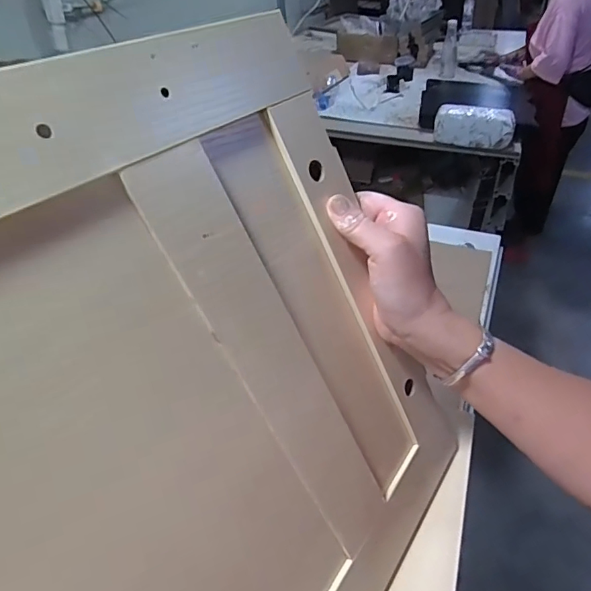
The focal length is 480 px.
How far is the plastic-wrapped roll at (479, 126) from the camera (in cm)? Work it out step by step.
Edge pixels: (433, 123), (514, 131)
Actual span ≈ 27.8 cm
Span in the image = √((514 - 433)² + (131 - 123)²) = 81 px
Distance = focal length × actual span / span in the image = 480 × 27.8 / 81 = 164.7 cm
